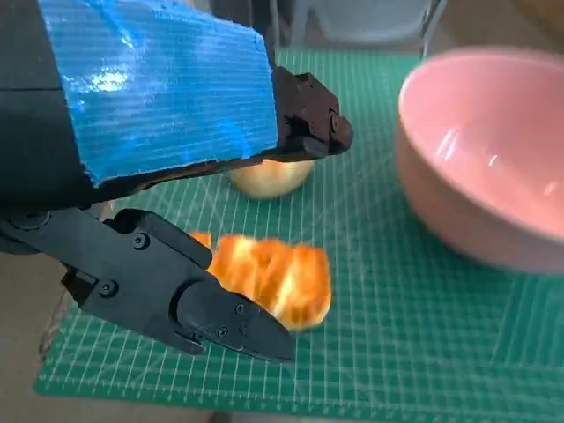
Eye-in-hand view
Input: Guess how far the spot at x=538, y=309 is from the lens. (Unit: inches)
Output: about 9.9 in
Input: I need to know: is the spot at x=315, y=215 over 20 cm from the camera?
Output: yes
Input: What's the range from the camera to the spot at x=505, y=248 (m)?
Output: about 0.201 m
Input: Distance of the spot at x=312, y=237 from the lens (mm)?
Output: about 286 mm
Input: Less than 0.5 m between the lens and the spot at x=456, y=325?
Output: yes
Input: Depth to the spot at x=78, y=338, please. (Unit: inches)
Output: about 9.1 in
